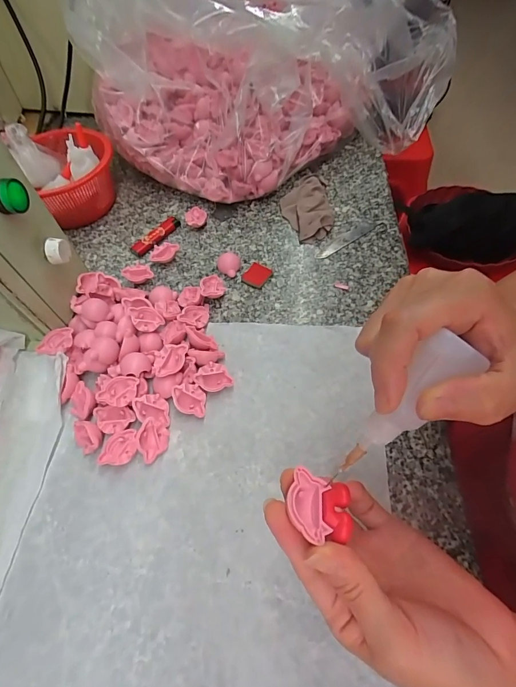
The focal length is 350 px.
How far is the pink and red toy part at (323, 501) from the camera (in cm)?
18.7
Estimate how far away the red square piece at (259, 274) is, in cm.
42.2
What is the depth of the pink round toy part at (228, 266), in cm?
43.0
